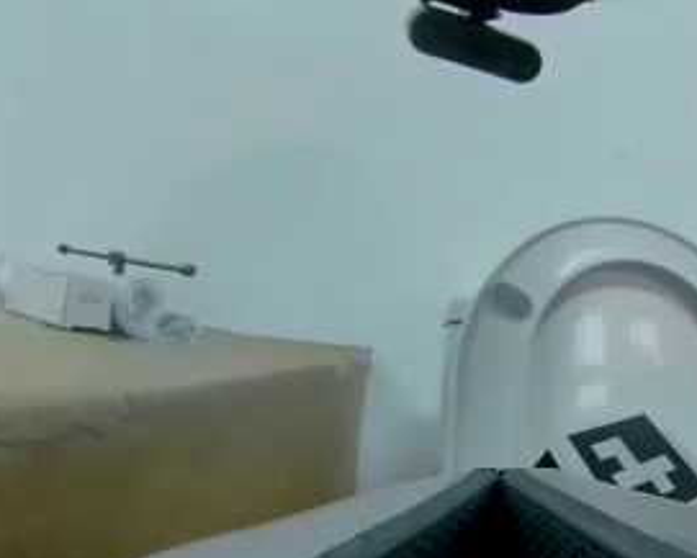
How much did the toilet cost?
Can't tell from the photo.
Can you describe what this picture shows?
A white toilet with its seat raised stands against a pale wall, beside a large brown cardboard box with a few small items on top, with dark gripper parts and a black-and-white marker at the bottom.
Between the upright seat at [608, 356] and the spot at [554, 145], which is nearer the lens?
The upright seat at [608, 356].
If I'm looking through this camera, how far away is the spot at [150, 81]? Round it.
Around 67 centimetres.
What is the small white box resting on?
The small white box is on top of the large brown cardboard box.
